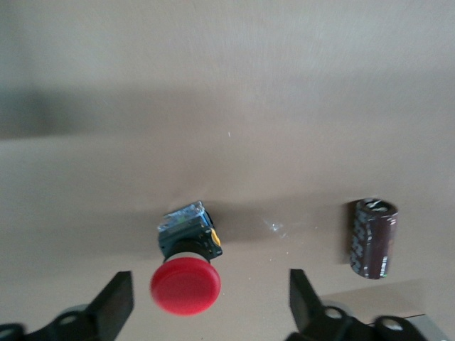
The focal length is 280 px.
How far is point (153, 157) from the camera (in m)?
0.20
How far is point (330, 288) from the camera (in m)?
0.26
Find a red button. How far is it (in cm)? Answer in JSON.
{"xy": [185, 286], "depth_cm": 14.7}
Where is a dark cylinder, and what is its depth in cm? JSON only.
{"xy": [371, 238], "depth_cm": 21.5}
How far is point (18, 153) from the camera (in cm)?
18.9
